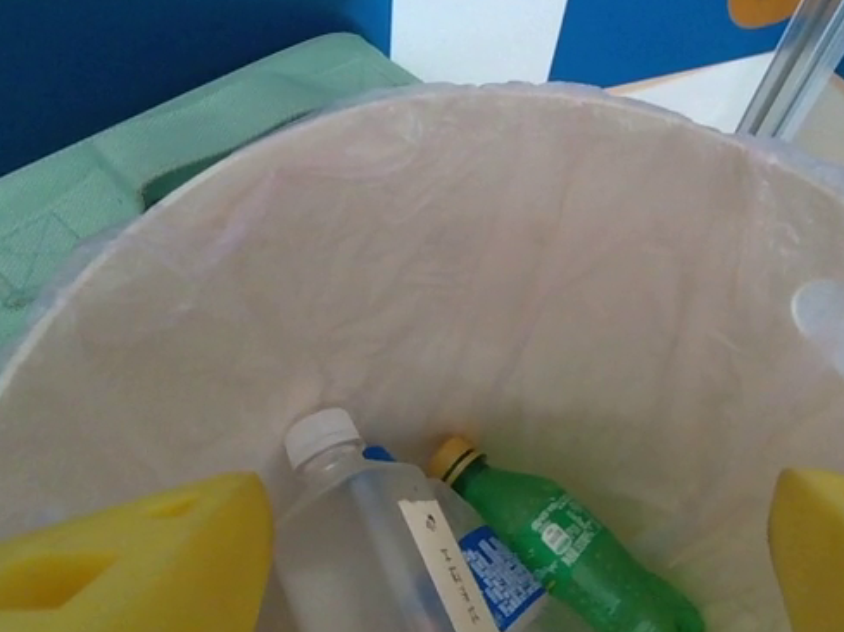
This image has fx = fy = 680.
In the picture, do the jaws of the gripper sit to the left or to the right of the blue Pocari bottle at (539, 625)? -> left
Would the fingers be to the right of the green bottle at (642, 617) in this picture? -> no
